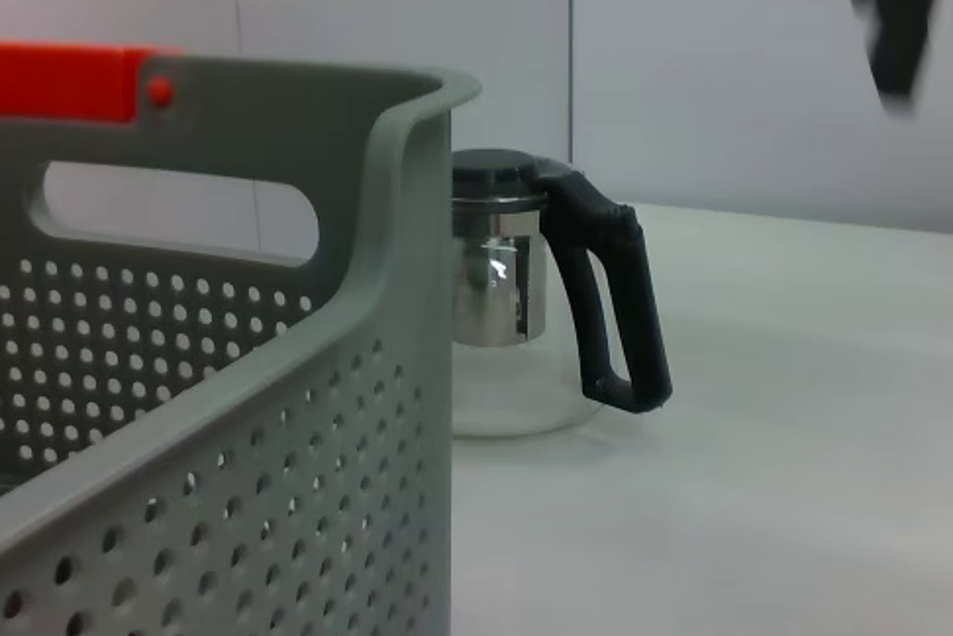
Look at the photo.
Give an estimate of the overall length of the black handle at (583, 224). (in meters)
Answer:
Roughly 0.107 m.
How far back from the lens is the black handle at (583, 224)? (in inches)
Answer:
Estimated at 19.8 in.
